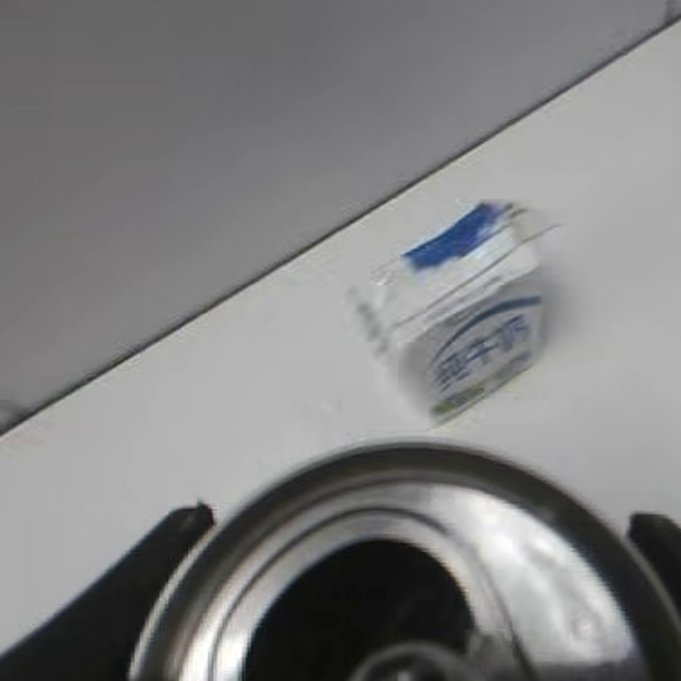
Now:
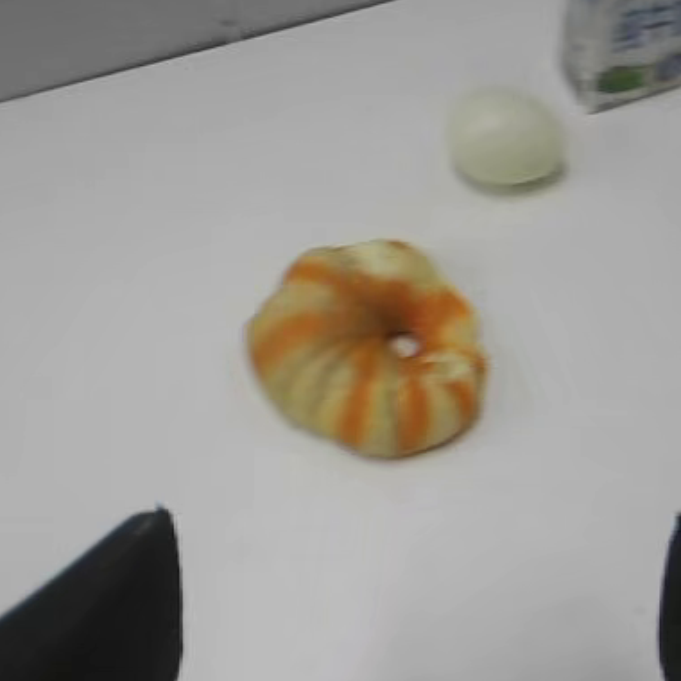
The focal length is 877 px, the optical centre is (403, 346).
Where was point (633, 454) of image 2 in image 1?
out of view
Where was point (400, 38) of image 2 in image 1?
[196, 375]
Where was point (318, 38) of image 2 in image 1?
[98, 399]
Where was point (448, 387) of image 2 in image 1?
out of view
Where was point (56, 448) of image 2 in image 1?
out of view
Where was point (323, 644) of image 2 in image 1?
out of view
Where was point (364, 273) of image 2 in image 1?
out of view
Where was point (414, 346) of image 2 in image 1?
out of view
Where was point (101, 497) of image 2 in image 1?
out of view
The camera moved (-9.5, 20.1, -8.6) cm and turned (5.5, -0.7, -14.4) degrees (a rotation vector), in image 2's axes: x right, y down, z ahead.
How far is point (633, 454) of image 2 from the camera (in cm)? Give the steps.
Same point in image 1: out of view, so can't triangulate
Depth ≈ 38.2 cm
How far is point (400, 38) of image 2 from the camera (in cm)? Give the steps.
Same point in image 1: (196, 375)
Lens distortion: small
Corrected for the turn = (196, 375) rotated by (-5.5, 0.7, 14.4) degrees = (195, 407)
Parallax in y = 407 - 38 = 369 px
Pixels from centre = 407 - 346 = 61 px
Depth = (focal length × move down - pixels from centre × move ahead) / parallax = (877 × 20.1 - 61 × (-8.6)) / 369 = (17627.7 - (-524.6)) / 369 = 18152.3 / 369 = 49.2 cm
